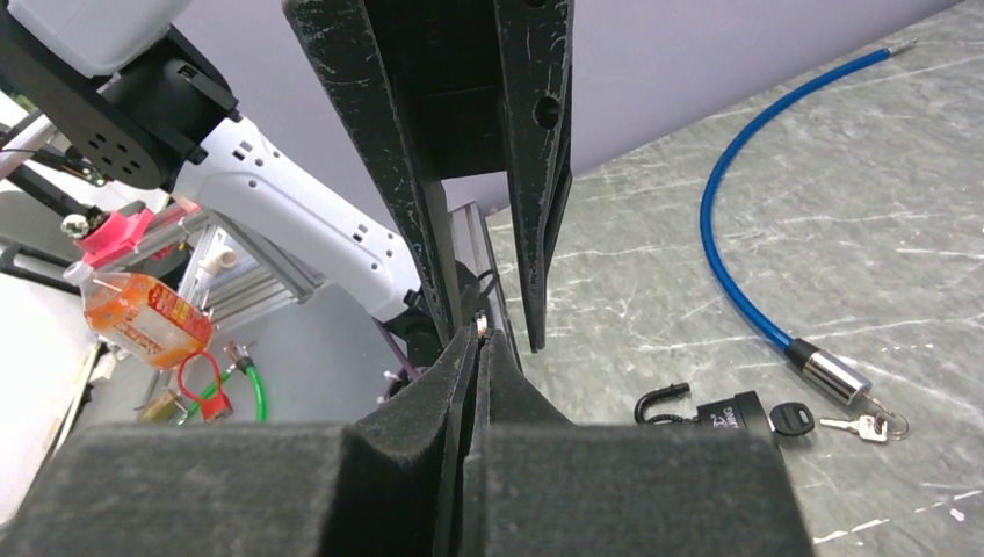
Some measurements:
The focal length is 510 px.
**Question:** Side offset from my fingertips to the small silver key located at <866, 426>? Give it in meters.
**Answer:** right by 0.276 m

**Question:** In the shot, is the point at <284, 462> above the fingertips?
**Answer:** no

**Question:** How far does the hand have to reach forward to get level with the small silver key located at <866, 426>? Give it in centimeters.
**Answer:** 7.2 cm

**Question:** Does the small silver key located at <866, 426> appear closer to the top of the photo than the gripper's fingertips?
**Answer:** no

